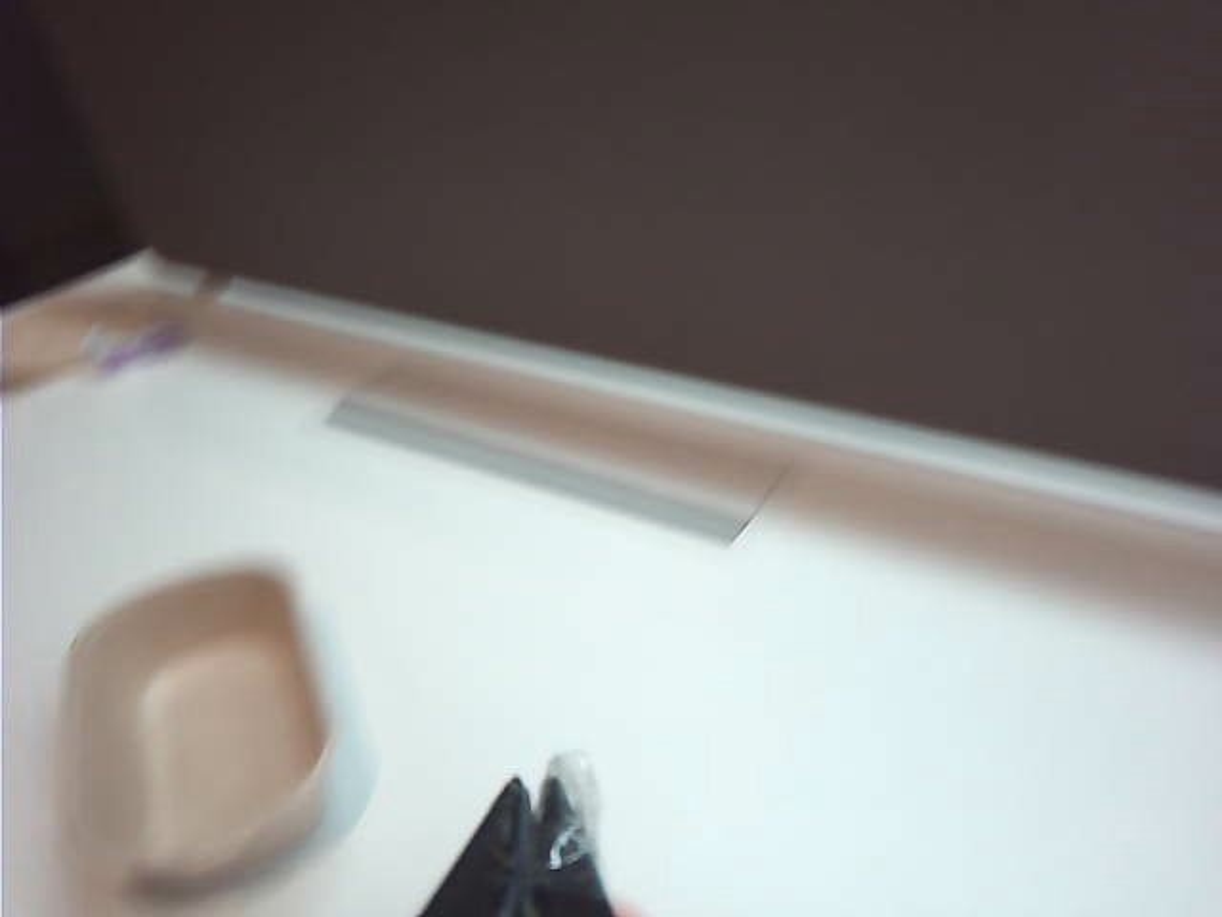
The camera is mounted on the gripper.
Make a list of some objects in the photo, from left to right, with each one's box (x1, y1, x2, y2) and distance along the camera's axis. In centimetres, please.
- beige plastic container: [65, 569, 330, 885], 45.1 cm
- purple object: [82, 323, 185, 373], 84.6 cm

